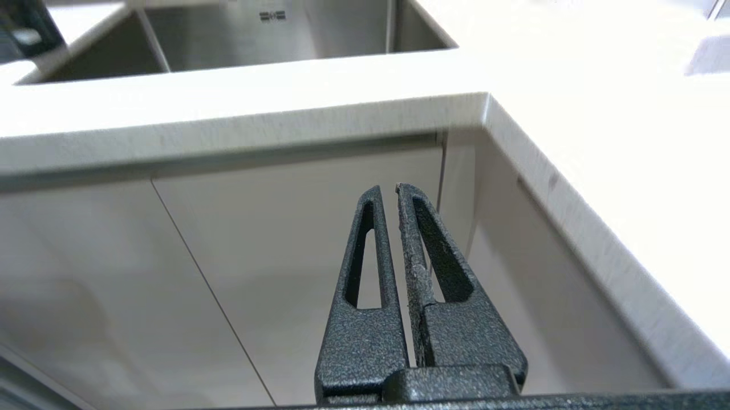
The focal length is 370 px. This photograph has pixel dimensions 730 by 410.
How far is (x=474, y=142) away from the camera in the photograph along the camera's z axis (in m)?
0.312

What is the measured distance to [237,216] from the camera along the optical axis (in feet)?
1.015

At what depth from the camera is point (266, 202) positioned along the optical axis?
0.300 meters

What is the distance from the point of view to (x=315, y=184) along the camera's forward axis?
0.295 metres

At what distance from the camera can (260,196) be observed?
29.6cm

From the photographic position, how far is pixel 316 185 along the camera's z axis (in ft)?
0.970

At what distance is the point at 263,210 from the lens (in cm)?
30.6

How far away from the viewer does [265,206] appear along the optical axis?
0.998 feet

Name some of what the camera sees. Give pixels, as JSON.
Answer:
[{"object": "electric kettle", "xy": [23, 25]}, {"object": "counter", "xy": [245, 122]}]
